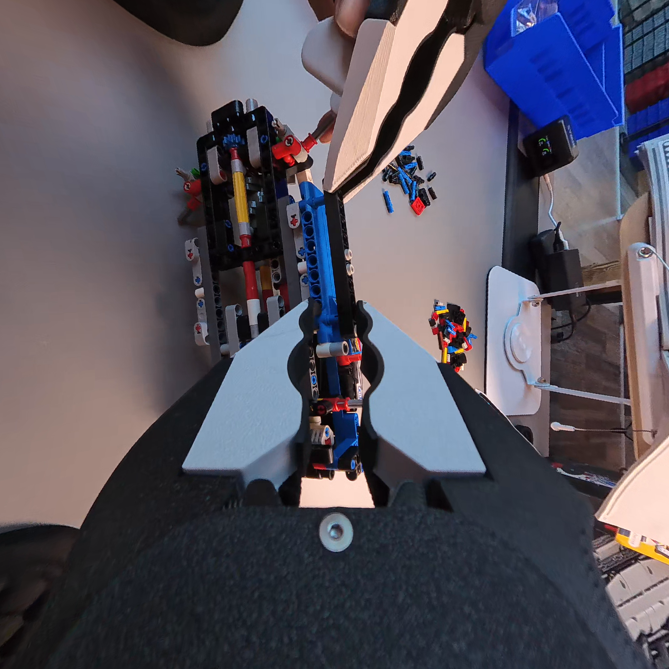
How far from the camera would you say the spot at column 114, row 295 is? It's roughly 192 millimetres from the lens.
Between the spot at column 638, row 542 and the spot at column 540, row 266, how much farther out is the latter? Around 186 millimetres deeper.
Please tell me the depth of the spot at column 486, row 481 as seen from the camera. Somewhere near 62 millimetres.
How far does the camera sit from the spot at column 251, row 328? I'd estimate 176 millimetres.
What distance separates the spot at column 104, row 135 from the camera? 192 millimetres.
